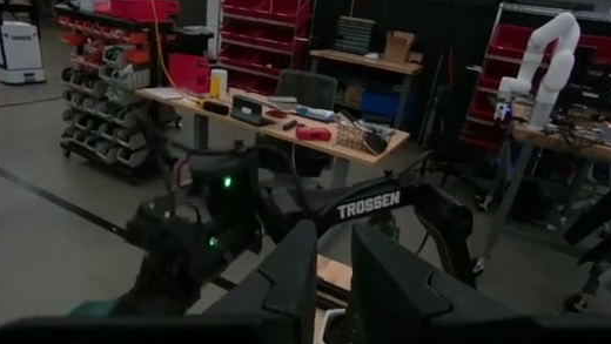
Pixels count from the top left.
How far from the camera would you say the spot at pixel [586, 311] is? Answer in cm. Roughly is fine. 212 cm
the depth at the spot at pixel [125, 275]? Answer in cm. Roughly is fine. 214 cm
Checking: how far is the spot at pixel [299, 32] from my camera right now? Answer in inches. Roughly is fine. 206 in
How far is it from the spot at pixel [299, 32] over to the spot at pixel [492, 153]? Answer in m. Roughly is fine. 2.94 m
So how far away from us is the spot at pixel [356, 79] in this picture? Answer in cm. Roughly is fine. 512 cm
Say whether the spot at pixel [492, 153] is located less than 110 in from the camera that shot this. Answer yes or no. no
